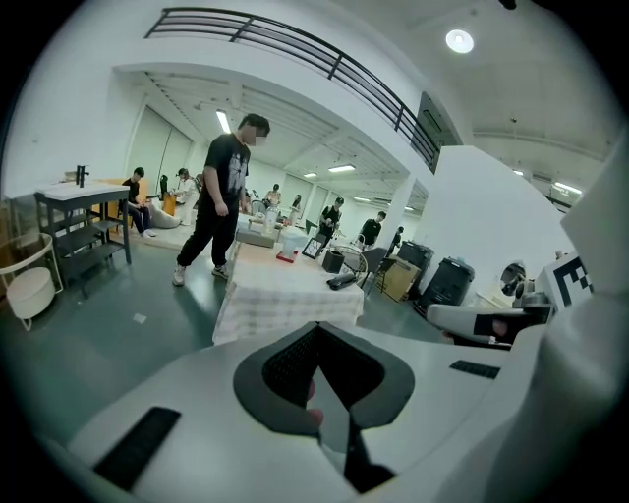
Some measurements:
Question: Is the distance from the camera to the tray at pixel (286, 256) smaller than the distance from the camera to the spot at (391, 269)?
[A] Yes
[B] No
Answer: A

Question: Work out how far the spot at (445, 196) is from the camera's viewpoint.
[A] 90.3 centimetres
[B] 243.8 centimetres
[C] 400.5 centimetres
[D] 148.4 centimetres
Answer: B

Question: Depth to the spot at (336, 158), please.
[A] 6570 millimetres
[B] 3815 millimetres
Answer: B

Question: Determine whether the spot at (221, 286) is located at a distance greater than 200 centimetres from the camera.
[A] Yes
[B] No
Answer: B

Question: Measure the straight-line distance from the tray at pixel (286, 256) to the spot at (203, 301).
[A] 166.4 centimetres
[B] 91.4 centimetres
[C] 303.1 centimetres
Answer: B

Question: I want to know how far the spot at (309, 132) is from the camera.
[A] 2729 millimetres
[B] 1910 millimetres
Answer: A

